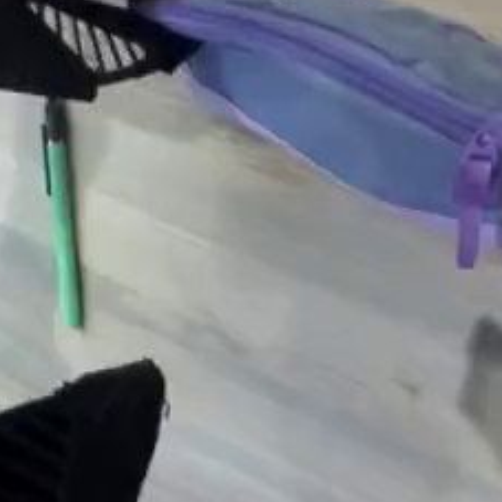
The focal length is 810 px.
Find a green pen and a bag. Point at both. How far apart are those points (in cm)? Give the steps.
Green pen: at (58, 127), depth ≈ 49.0 cm
Bag: at (432, 116), depth ≈ 30.4 cm
Offset in the image plane ≈ 20.9 cm
Depth offset = 49.0 - 30.4 = 18.6 cm
Distance = √(offset in the image plane² + depth offset²) = √(20.9² + 18.6²) = 28.0 cm
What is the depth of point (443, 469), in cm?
40.5
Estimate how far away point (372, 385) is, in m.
0.419
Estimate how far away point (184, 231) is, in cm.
46.3
